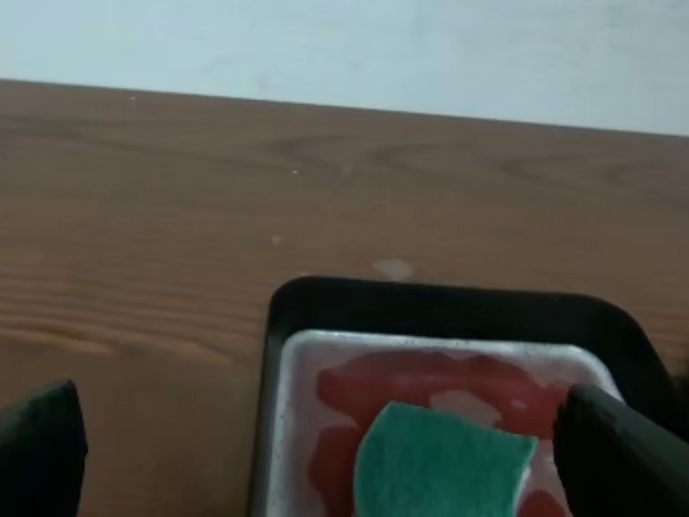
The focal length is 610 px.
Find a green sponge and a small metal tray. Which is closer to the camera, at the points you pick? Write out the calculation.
Green sponge: pixel (440, 467), depth ≈ 24.1 cm
Small metal tray: pixel (477, 354), depth ≈ 32.4 cm
Comparison: 24.1 < 32.4
Closer: green sponge
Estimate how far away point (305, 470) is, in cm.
25.9
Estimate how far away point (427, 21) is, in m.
0.569
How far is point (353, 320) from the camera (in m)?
0.326
